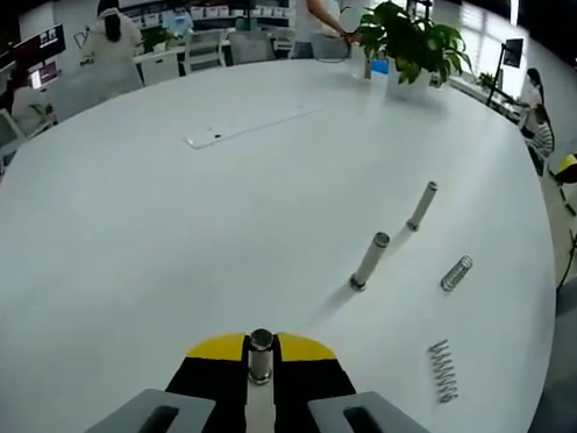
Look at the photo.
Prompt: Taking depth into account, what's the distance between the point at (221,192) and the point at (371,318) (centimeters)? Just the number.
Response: 20.3

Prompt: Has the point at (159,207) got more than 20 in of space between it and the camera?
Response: no

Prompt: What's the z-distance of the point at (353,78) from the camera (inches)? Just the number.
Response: 31.9

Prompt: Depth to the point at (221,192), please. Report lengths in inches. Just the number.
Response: 10.7

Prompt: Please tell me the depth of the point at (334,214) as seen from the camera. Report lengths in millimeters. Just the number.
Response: 258

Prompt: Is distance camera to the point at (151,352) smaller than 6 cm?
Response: no

